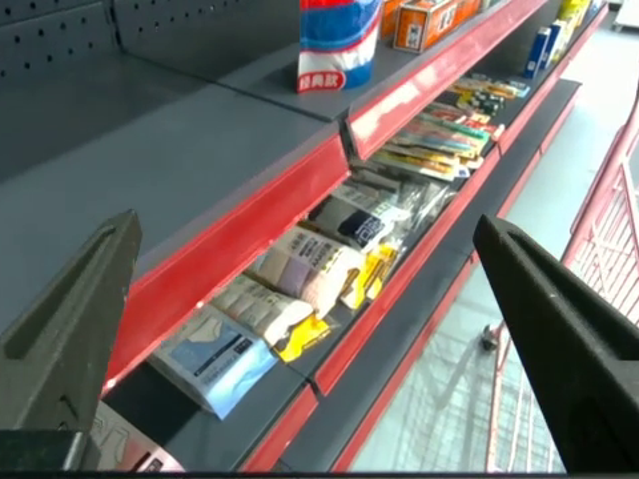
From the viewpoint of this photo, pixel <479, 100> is 1386 mm away.
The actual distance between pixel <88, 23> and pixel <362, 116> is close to 346 mm.
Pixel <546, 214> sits 1835 mm from the camera.
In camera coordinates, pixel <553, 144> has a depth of 2217 mm.
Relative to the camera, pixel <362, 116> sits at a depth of 399 mm.
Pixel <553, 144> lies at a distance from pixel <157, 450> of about 2258 mm.
